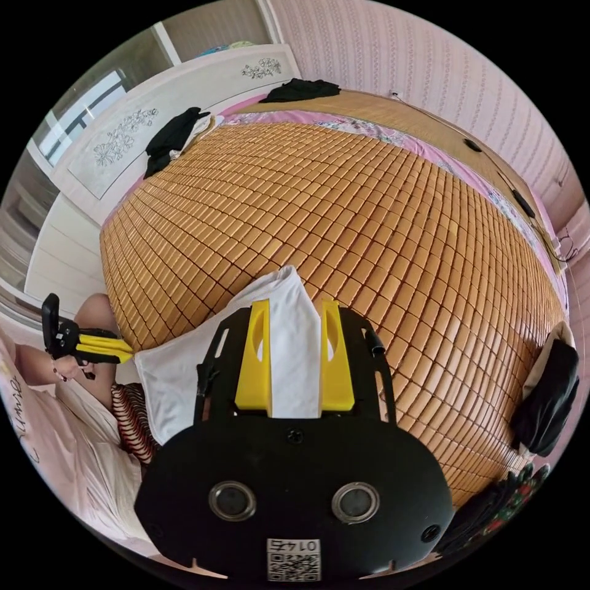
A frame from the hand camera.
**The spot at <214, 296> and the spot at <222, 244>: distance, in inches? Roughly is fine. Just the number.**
4

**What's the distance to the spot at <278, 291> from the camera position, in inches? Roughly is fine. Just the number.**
10

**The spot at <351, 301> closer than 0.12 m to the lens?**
No.

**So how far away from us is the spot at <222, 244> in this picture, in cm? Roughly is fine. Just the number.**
31

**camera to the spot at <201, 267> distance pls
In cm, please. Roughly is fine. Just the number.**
30

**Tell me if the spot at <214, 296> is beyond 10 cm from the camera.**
Yes.

